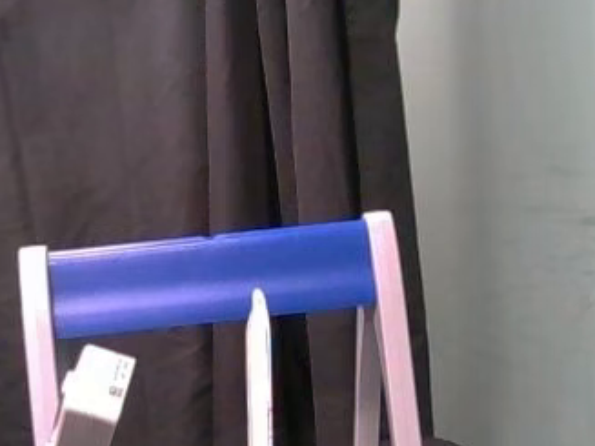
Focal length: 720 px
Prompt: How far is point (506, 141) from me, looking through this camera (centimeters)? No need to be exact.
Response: 114

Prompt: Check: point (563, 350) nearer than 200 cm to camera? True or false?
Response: true

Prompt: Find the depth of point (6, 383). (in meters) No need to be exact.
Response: 1.23

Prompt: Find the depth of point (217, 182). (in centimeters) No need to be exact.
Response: 108

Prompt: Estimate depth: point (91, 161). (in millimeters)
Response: 1193

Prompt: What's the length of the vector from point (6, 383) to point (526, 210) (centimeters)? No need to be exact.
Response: 92

